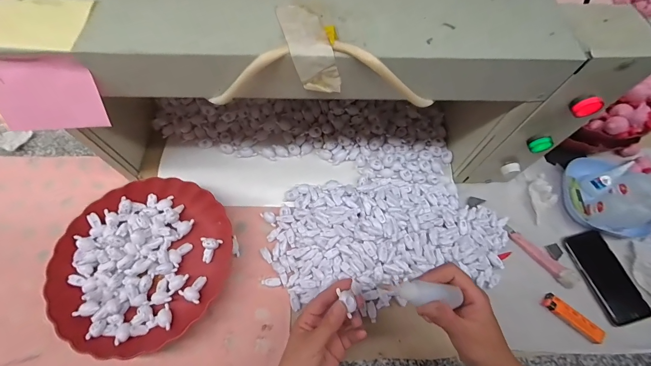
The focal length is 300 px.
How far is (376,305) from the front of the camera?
1.424ft

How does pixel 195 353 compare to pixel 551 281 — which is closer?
pixel 195 353

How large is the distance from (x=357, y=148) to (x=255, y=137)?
0.186 meters

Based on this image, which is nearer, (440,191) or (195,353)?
(195,353)

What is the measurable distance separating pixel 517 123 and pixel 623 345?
1.180 ft

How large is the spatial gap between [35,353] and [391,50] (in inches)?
22.91

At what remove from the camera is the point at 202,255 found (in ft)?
1.521

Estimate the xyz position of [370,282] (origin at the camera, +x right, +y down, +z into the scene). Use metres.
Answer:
(0.064, 0.143, 0.424)

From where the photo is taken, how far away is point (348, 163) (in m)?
0.520

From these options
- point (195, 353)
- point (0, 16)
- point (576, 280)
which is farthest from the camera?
point (576, 280)

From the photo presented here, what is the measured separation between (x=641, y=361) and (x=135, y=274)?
73.0cm

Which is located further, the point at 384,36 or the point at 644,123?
the point at 644,123

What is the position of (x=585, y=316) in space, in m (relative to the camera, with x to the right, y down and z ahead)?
(0.382, 0.197, 0.434)

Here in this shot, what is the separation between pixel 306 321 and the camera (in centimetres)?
35.8

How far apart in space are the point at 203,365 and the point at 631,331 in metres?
0.615

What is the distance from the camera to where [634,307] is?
0.443 m

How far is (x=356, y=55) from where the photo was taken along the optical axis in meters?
0.277

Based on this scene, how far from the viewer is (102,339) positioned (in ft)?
1.285

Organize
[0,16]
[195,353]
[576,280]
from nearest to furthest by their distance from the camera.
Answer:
1. [0,16]
2. [195,353]
3. [576,280]

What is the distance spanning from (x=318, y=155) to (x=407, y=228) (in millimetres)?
198

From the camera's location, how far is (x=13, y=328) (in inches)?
16.21

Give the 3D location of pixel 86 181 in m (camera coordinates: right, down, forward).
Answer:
(-0.413, -0.002, 0.510)

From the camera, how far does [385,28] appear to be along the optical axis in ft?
0.994
